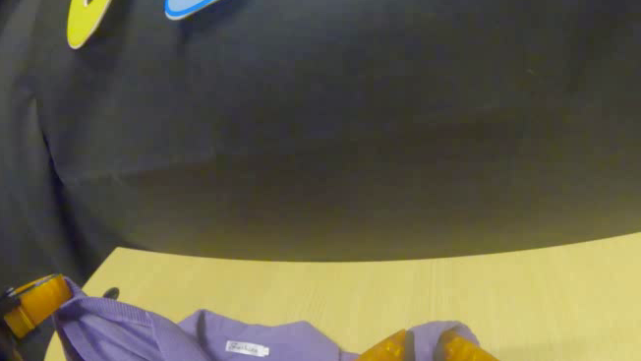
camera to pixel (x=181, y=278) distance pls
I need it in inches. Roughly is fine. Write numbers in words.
seventeen inches

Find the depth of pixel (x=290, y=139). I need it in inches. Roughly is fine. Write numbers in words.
twelve inches

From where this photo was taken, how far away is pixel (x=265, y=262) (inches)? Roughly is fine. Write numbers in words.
sixteen inches

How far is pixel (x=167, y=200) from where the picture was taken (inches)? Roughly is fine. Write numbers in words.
seventeen inches

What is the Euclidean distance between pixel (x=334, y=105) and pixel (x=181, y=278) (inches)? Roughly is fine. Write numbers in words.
fifteen inches

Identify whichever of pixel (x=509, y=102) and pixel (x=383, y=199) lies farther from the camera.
pixel (x=383, y=199)

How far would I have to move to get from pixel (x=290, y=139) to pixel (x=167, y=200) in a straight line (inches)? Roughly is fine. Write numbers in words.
ten inches

